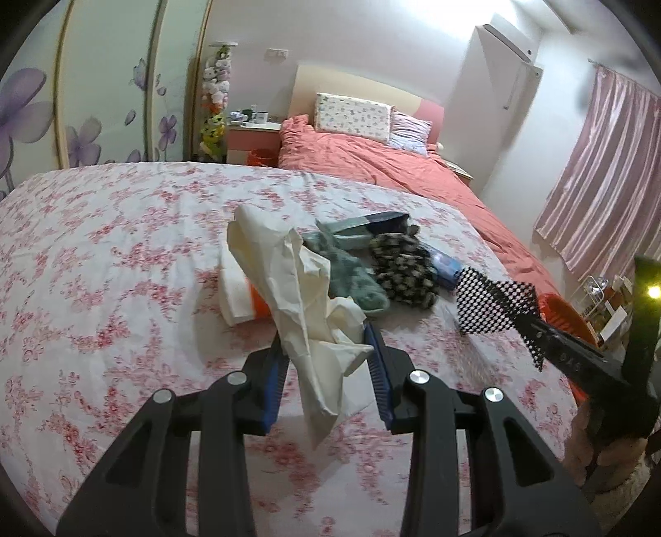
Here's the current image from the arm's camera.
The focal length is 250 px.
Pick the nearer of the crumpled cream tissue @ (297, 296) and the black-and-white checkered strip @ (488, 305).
The crumpled cream tissue.
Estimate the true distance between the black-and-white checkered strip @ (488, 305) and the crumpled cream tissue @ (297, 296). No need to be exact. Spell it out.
Twenty-two centimetres.
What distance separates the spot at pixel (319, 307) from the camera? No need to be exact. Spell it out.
Eleven centimetres.
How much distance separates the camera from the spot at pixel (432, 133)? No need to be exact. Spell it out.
Two hundred sixteen centimetres.
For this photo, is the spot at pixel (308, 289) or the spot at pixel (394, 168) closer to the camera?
The spot at pixel (308, 289).
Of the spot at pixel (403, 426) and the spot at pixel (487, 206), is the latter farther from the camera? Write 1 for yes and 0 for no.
1
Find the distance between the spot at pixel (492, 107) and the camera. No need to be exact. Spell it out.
Two hundred five centimetres.
